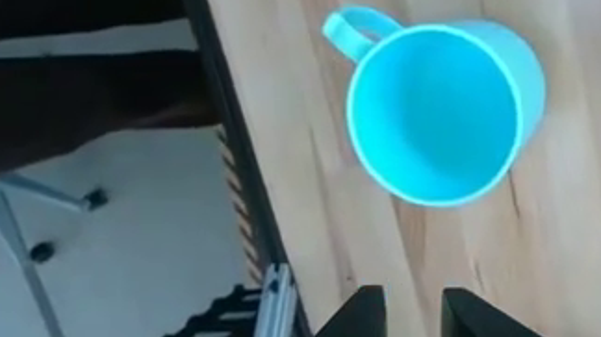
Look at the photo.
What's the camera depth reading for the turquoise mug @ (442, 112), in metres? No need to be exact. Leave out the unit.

0.4

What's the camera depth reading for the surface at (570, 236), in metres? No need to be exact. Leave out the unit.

0.3

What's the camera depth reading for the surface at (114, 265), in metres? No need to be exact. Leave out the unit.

1.8

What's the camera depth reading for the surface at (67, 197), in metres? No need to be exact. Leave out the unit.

1.8

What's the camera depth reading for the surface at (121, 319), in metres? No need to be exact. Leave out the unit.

1.8

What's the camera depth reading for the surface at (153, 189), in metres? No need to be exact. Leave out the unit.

1.6

